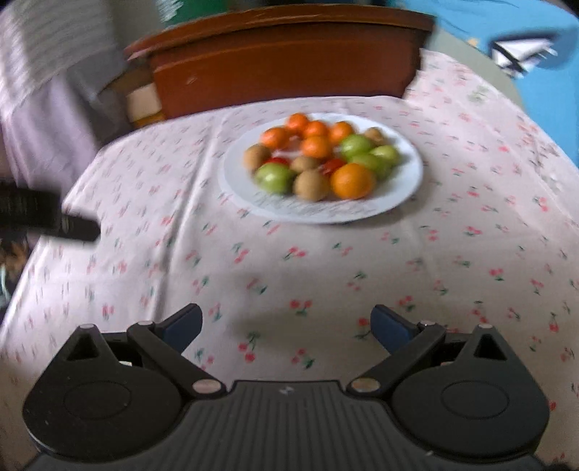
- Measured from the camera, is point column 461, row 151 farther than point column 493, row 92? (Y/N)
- Y.
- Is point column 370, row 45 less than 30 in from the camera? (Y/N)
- Y.
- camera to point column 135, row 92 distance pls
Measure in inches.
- About 18.2 in.
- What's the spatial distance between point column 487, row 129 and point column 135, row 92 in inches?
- About 25.5 in.
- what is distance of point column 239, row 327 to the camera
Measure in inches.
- About 6.3 in.
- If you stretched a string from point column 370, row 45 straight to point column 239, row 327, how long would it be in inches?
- About 16.6 in.
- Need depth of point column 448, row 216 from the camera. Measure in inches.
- About 8.0 in.
